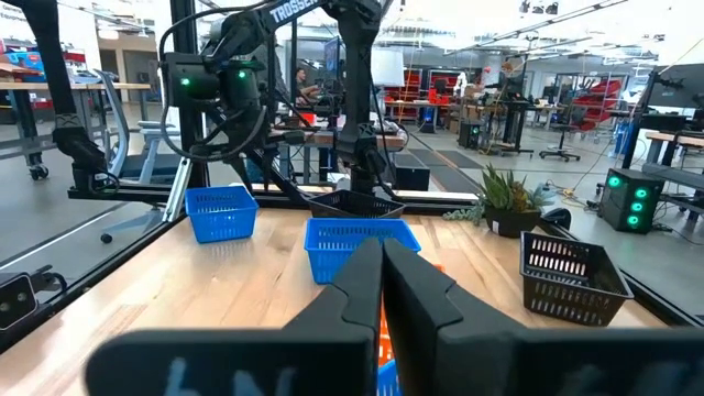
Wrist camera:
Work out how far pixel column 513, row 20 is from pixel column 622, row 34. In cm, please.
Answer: My estimate is 123.1 cm.
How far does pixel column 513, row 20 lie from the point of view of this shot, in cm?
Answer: About 426.9 cm from the camera.
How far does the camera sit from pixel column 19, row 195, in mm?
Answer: The camera is 2903 mm from pixel column 19, row 195.
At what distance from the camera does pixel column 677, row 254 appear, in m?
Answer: About 2.526 m from the camera.
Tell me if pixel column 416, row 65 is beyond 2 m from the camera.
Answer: Yes
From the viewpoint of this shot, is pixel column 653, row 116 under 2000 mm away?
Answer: No
